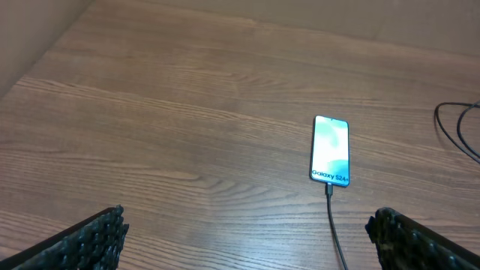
Input: Wider than 3 cm? I mean the phone. Yes or no?
Output: yes
Input: How far off is the phone from whoever took this picture (centimeters)? No need to be exact. Just the number.
Output: 50
